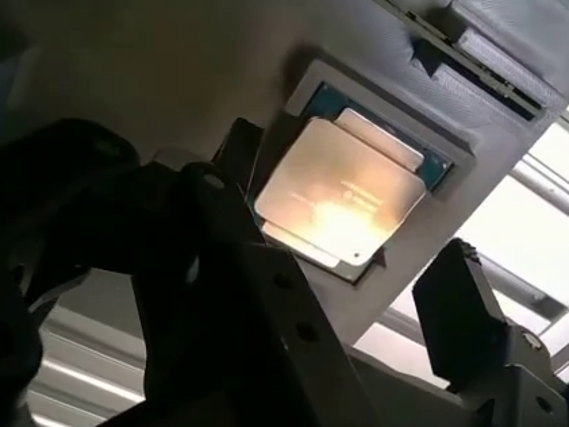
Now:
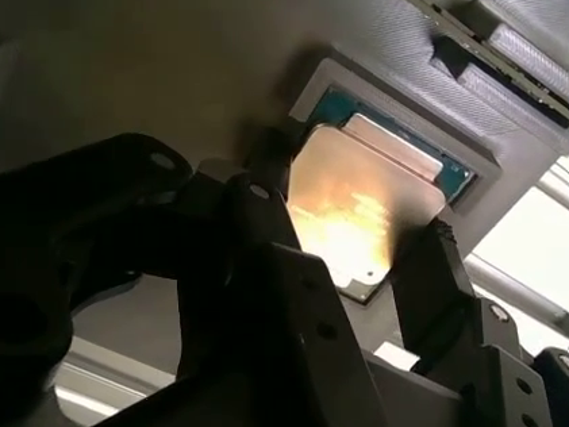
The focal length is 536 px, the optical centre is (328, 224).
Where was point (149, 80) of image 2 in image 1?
[157, 80]
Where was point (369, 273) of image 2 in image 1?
[356, 254]
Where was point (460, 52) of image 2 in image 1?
[435, 53]
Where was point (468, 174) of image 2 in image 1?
[446, 165]
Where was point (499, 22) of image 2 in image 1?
[467, 26]
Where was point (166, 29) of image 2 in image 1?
[173, 34]
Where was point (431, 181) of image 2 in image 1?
[413, 171]
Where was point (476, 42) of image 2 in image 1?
[447, 44]
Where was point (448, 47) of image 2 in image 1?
[424, 49]
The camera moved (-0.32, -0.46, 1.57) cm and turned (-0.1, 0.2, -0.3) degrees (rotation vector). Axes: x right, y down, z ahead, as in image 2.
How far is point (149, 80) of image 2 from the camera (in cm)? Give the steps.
In image 1: (157, 80)
Lens distortion: small
With the camera's turn undone = (157, 80) rotated by (0.1, -0.2, 0.3) degrees = (156, 78)
Parallax in x = 156 - 149 = 7 px, too small to triangulate
Estimated depth ≈ 14.0 cm
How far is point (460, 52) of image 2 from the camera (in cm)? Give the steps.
In image 1: (435, 53)
Lens distortion: small
With the camera's turn undone = (435, 53) rotated by (0.1, -0.2, 0.3) degrees = (434, 53)
Parallax in x = 434 - 460 = -26 px
Pixels from centre = 434 - 328 = 106 px
Depth = (focal length × move right - pixels from centre × move ahead) / parallax = (536 × (-0.32) - 106 × 1.57) / (-26) = (-171.52 - 166.42) / (-26) = -337.94 / (-26) = 13.0 cm
